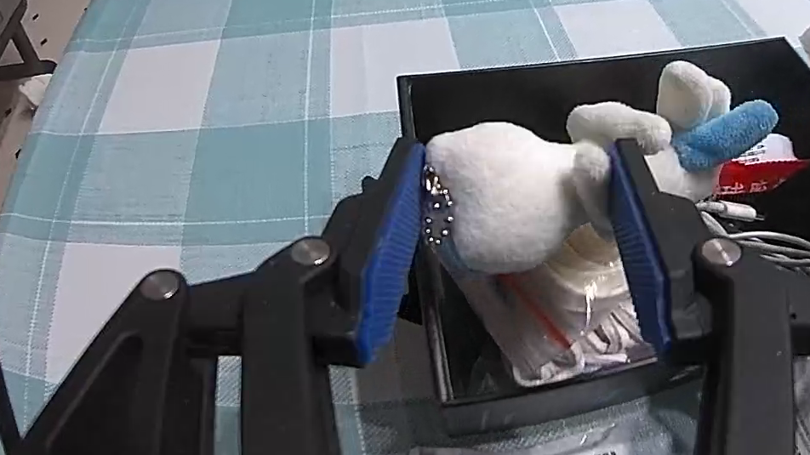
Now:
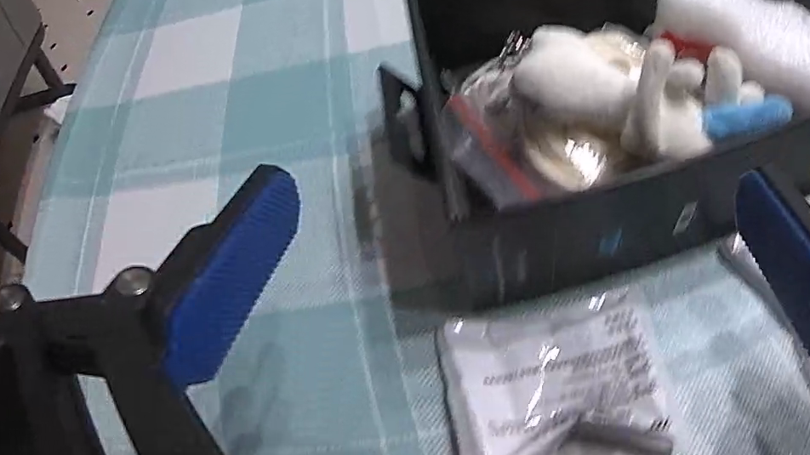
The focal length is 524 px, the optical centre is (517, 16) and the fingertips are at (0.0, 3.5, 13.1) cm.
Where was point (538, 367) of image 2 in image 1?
out of view
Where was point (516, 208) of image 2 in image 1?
[504, 393]
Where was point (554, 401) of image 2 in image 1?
out of view
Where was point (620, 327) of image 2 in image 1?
out of view
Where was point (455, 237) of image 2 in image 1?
[441, 412]
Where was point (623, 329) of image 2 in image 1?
out of view
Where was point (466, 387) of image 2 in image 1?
out of view
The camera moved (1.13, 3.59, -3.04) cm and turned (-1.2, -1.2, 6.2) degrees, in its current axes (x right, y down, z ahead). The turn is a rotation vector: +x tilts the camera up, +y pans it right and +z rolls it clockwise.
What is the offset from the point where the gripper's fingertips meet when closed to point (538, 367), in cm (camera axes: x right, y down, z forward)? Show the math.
Same point in image 1: out of view, so can't triangulate
Depth by eye ≈ 15.2 cm
Right of the camera ≈ 0.7 cm
Down from the camera ≈ 12.2 cm
From the fingertips = (right, down, depth) − fingertips = (0.7, 12.2, 15.2) − (0.0, 3.5, 13.1) = (0.7, 8.7, 2.1) cm
If I closed now, would that point be between the fingertips? no
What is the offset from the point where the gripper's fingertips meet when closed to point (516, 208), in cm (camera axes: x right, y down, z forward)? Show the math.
Same point in image 1: (504, 393)
Lens distortion: too large to triangulate
Depth by eye ≈ 13.4 cm
Right of the camera ≈ 0.0 cm
Down from the camera ≈ 5.2 cm
From the fingertips = (right, down, depth) − fingertips = (0.0, 5.2, 13.4) − (0.0, 3.5, 13.1) = (0.0, 1.7, 0.3) cm
If I closed now, would that point be between the fingertips? maybe
